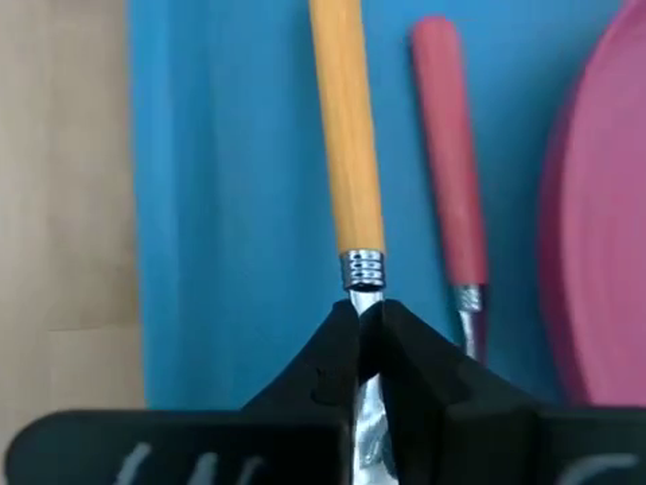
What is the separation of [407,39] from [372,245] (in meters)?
0.09

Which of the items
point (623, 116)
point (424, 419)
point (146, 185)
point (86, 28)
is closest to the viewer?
point (424, 419)

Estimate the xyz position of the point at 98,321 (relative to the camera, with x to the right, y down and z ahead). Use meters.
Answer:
(-0.063, 0.022, 0.120)

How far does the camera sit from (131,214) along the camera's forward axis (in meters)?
0.12

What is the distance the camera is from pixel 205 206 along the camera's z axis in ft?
0.41

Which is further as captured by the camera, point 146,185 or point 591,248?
point 591,248

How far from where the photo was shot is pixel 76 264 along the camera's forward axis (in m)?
0.12

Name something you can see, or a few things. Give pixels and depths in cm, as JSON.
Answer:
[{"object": "orange handle", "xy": [339, 135], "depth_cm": 11.3}, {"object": "fork", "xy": [444, 162], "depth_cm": 15.0}]

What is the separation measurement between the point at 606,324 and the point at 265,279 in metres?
0.12

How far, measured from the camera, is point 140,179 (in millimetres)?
107

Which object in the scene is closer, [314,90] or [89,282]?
[89,282]

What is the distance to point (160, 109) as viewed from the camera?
0.11 meters

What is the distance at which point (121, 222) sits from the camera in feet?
0.41

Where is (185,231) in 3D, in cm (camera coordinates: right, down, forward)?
(-3.6, -0.3, 11.1)

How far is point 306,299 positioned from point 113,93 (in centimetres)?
8.5

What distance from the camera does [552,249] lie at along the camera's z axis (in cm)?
13.3

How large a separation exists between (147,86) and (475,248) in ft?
0.36

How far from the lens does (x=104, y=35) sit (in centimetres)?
12.9
